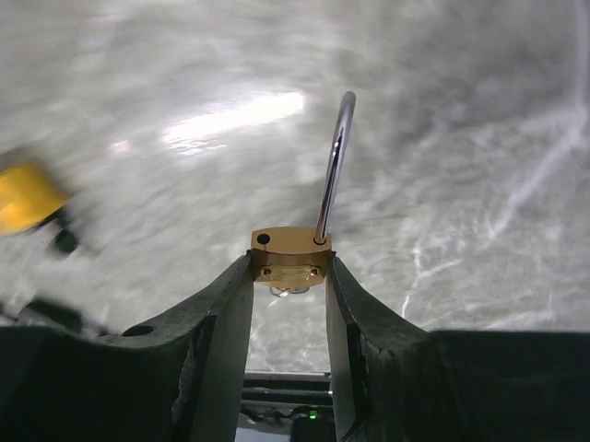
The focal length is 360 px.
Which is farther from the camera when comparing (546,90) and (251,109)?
(251,109)

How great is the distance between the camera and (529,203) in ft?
0.598

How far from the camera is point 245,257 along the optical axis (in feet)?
0.446

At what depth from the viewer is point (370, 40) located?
0.147 meters

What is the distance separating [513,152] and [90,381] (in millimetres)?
184

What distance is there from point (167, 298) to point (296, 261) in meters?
0.219

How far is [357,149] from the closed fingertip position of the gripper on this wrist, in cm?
7.1

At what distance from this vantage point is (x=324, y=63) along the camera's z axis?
157mm

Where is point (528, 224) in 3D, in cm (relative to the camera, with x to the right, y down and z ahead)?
(12.0, 0.3, 19.1)

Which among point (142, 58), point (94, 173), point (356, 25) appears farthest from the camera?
point (94, 173)

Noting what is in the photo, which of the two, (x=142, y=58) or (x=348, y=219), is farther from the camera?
(x=348, y=219)

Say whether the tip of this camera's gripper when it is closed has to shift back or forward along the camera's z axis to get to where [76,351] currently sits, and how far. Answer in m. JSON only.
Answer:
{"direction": "back", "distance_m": 0.117}

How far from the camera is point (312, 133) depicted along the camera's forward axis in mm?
181

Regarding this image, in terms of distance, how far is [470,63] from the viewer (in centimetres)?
14.5

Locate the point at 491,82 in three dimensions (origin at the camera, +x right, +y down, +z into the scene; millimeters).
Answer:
(79, -57, 149)

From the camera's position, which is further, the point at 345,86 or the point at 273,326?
the point at 345,86

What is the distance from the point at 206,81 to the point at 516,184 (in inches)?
6.28

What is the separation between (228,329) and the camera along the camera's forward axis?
7.5 cm

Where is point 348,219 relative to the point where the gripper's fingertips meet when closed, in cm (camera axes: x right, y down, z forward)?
(3.2, -1.8, 6.4)

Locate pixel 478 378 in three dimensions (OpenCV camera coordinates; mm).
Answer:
(15, 14, 31)

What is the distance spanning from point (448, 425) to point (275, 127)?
0.552 ft

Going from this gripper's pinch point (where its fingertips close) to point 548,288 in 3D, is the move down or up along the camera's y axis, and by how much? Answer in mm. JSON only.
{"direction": "down", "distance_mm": 24}

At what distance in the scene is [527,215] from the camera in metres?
0.188

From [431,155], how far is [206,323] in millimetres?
139

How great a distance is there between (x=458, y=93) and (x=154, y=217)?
19.8cm

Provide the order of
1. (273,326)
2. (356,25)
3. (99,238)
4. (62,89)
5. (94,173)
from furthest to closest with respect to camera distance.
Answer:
(99,238) → (94,173) → (62,89) → (356,25) → (273,326)

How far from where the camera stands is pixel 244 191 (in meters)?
0.214
